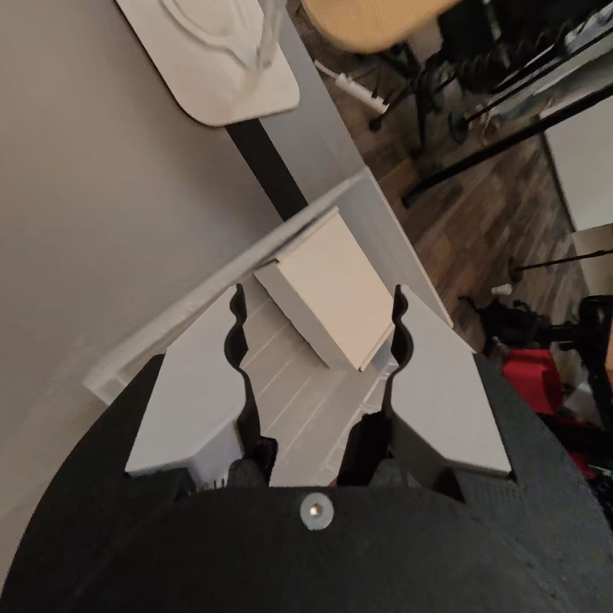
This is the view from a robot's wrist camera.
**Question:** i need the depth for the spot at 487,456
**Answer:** Seen from the camera, the spot at 487,456 lies at a depth of 59 millimetres.

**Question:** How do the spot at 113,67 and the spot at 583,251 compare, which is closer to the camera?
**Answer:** Between the spot at 113,67 and the spot at 583,251, the one that comes first in depth is the spot at 113,67.

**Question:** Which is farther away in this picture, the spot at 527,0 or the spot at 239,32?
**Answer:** From the camera's viewpoint, the farther of the spot at 527,0 and the spot at 239,32 is the spot at 527,0.

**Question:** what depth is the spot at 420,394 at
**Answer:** Looking through the camera, the spot at 420,394 is about 74 millimetres away.

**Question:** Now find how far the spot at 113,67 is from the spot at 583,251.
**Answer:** The distance from the spot at 583,251 to the spot at 113,67 is 5318 millimetres.

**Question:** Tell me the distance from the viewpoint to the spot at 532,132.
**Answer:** The range from the camera to the spot at 532,132 is 1318 millimetres.

